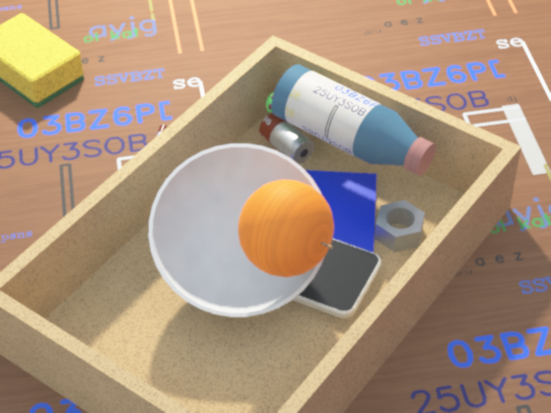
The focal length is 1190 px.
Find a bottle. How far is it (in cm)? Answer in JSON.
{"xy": [349, 120], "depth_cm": 101.3}
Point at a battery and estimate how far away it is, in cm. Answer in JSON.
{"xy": [287, 138], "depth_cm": 109.0}
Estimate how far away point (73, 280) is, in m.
0.992
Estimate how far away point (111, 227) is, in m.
1.005
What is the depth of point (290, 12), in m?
1.262
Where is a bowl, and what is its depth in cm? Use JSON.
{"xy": [210, 232], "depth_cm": 99.9}
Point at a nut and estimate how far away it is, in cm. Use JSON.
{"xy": [402, 217], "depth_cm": 104.1}
